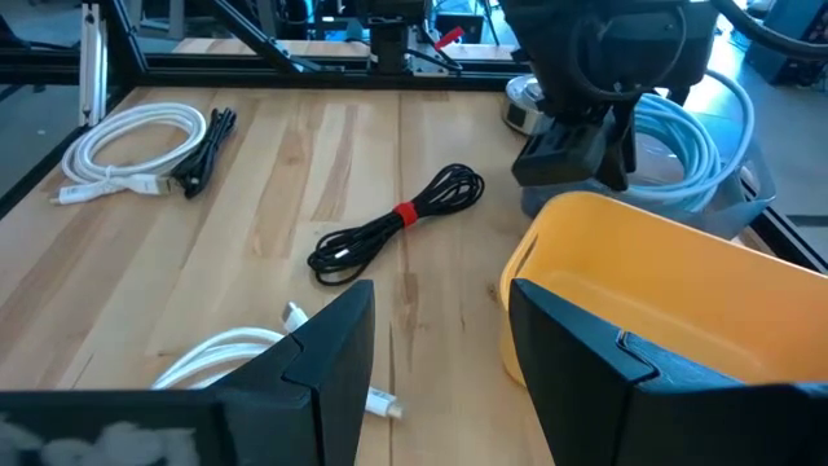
can u tell if the red strap near (404, 209) is left or right of gripper
Format: JSON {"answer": "left"}
The yellow bin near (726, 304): still ahead of the fingertips after they advance 410 mm in the direction they face? Format: JSON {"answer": false}
As seen by the hand camera, should the hand move up or down to line up on the yellow bin? Format: JSON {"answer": "down"}
In the approach direction, what's the distance between the fingertips and the red strap near (404, 209), in mm? Format: JSON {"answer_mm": 268}
Which way is the yellow bin from the fingertips, left or right, and how far, in mm? Format: JSON Use signs: + is right. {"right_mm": 215}
